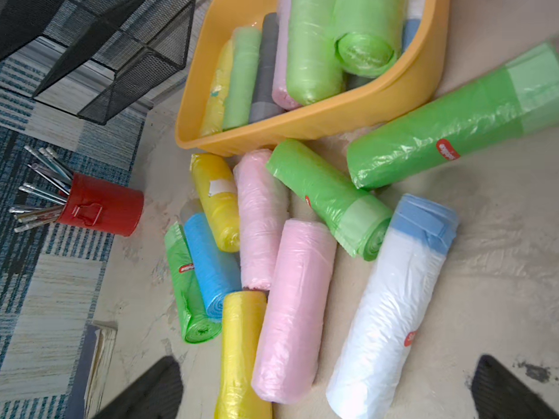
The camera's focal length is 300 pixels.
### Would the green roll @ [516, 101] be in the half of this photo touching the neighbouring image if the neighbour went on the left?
No.

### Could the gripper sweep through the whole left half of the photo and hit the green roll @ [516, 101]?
No.

